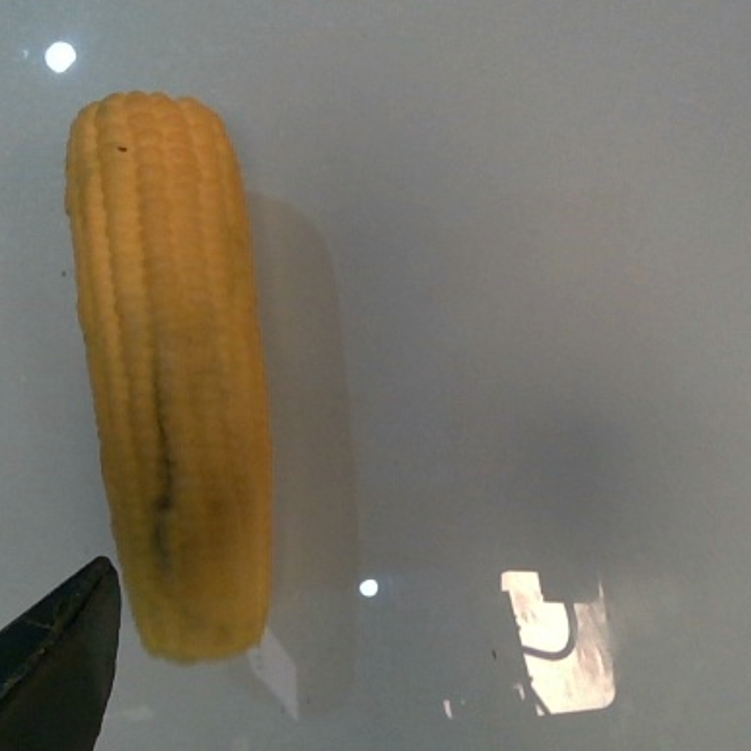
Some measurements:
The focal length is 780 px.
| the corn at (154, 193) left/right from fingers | 6.5 centimeters to the left |
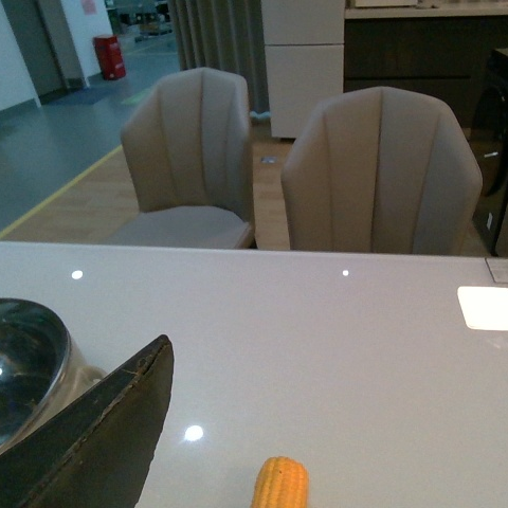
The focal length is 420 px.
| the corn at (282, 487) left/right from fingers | 3.4 centimeters to the left |
